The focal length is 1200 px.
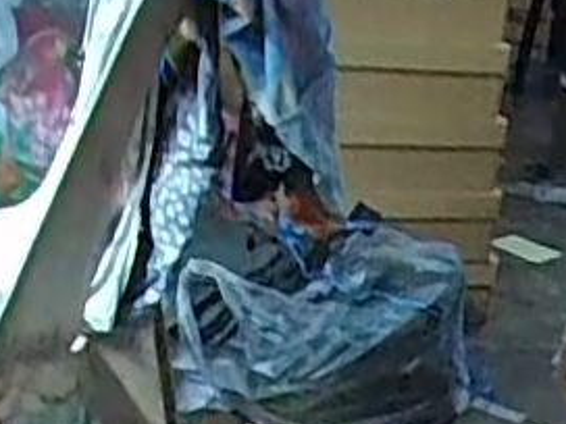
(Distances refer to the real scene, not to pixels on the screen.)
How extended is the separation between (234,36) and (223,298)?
2.517 feet

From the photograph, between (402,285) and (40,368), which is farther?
(402,285)

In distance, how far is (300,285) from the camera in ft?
5.178

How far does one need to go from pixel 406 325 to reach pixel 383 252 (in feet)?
0.438

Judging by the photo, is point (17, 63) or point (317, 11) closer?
point (317, 11)

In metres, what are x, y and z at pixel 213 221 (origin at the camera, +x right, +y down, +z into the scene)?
(-0.096, 0.013, 1.664)

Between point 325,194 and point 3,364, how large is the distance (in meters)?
0.265

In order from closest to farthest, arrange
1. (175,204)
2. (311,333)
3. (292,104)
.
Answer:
(292,104), (175,204), (311,333)

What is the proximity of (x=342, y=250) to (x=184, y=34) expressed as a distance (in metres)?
0.787

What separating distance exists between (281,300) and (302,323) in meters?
0.046

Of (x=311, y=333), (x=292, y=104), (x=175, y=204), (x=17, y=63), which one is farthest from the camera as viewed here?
(x=17, y=63)

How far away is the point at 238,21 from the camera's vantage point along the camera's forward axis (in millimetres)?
807

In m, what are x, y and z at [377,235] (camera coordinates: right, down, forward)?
(0.132, 0.033, 1.665)

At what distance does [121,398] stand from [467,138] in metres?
1.027

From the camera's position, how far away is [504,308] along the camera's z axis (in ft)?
6.681

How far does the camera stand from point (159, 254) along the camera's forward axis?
3.060 feet

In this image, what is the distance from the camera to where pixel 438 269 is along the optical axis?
160.2 centimetres

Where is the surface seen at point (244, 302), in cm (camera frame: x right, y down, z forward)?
(-5.0, 11.8, 155.5)

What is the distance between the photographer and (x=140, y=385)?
3.166 feet

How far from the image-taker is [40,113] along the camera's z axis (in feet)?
5.369

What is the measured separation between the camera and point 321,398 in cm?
151.6

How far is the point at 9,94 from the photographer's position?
1683mm
